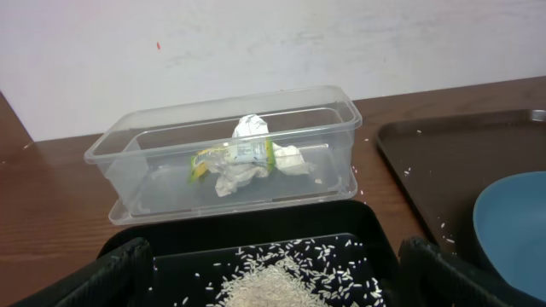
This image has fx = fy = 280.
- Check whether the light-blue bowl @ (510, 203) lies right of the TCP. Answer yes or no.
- yes
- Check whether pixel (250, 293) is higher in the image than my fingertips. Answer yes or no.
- no
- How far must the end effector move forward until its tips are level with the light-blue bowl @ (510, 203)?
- approx. 15.2 cm
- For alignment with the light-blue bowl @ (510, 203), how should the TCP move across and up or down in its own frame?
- right: 23.3 cm, down: 9.1 cm
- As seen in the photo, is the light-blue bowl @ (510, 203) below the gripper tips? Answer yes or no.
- no
